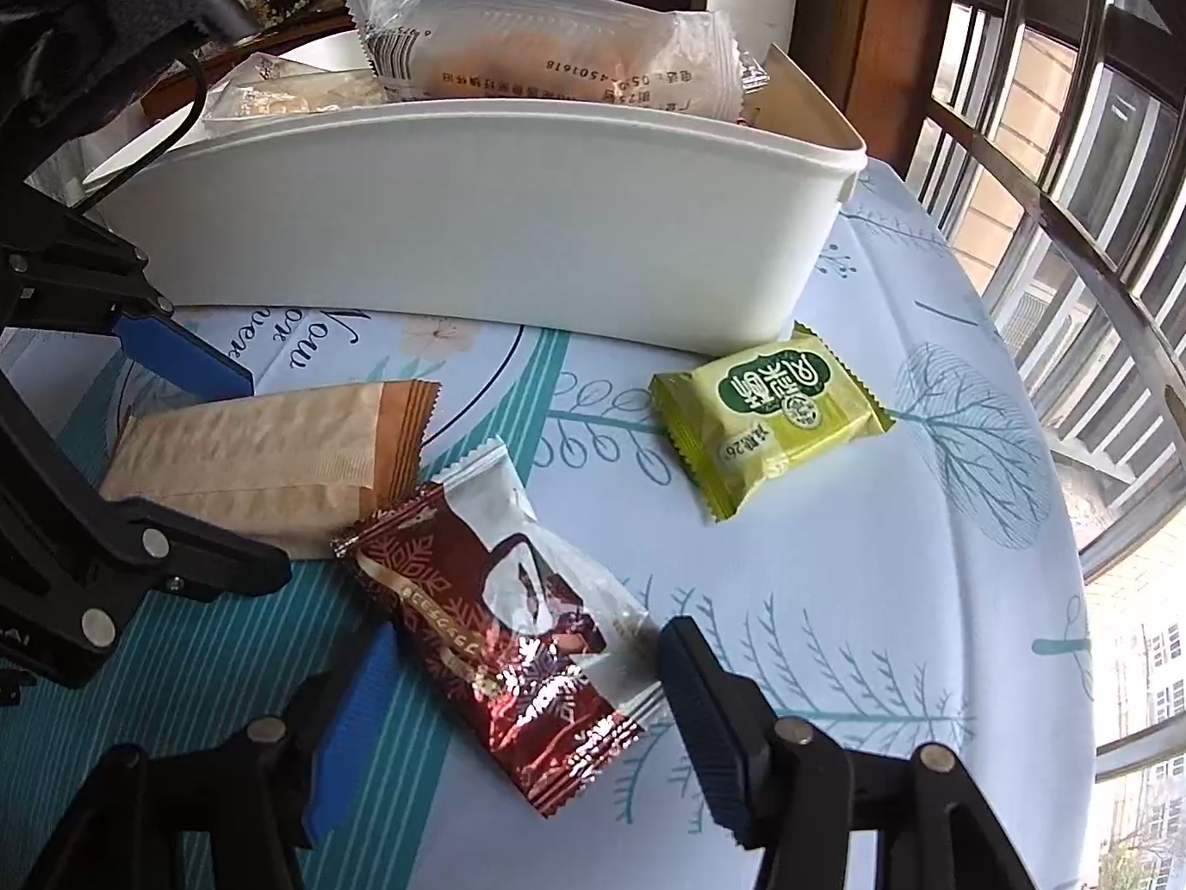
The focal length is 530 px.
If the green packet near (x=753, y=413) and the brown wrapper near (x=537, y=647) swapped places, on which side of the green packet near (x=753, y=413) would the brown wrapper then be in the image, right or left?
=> right
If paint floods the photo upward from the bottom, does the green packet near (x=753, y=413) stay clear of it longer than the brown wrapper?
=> yes
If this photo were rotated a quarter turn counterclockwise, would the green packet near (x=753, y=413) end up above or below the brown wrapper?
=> above
